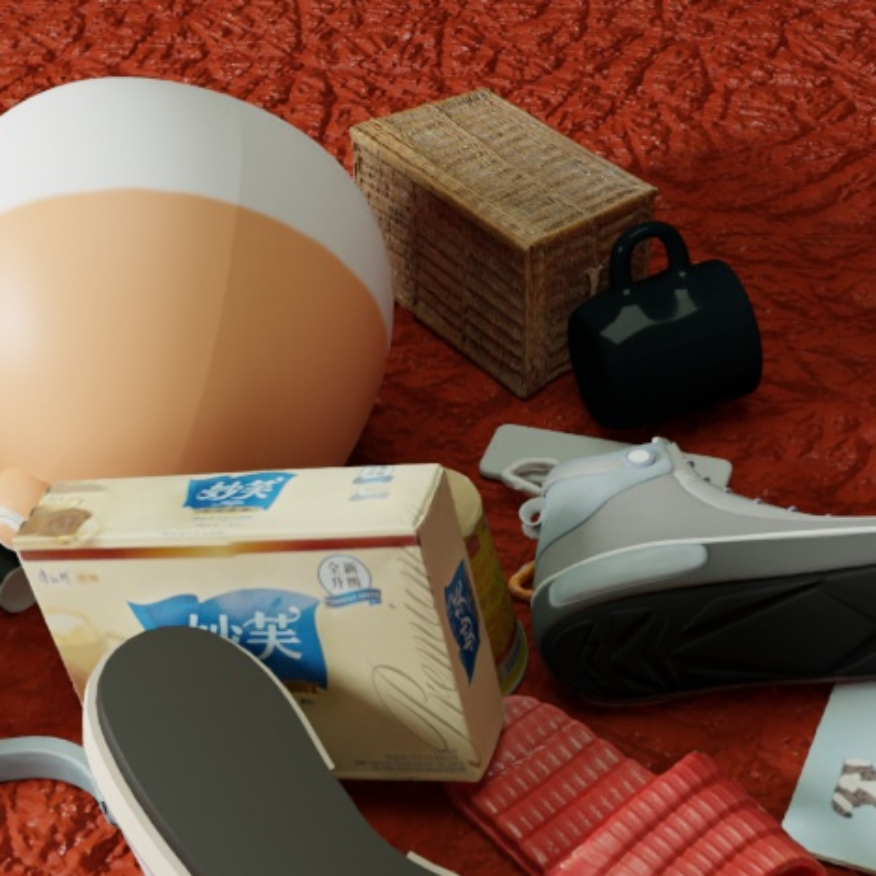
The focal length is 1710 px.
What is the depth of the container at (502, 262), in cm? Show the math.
Opposite edges: (350, 134), (602, 282)
Actual size across the view: about 19.0 cm
Apparent size = sqrt((602 - 350)^2 + (282 - 134)^2) = 292 px
Distance from the camera = focal length * actual size / apparent size = 1710 * 19.0 / 292 = 111.3 cm
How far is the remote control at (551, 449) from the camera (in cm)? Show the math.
Opposite edges: (487, 446), (729, 486)
Actual size across the view: about 14.6 cm
Apparent size = sqrt((729 - 487)^2 + (486 - 446)^2) = 245 px
Distance from the camera = focal length * actual size / apparent size = 1710 * 14.6 / 245 = 101.9 cm
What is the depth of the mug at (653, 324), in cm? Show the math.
Opposite edges: (654, 220), (654, 427)
Actual size across the view: about 12.4 cm
Apparent size = 427 - 220 = 207 px
Distance from the camera = focal length * actual size / apparent size = 1710 * 12.4 / 207 = 102.4 cm
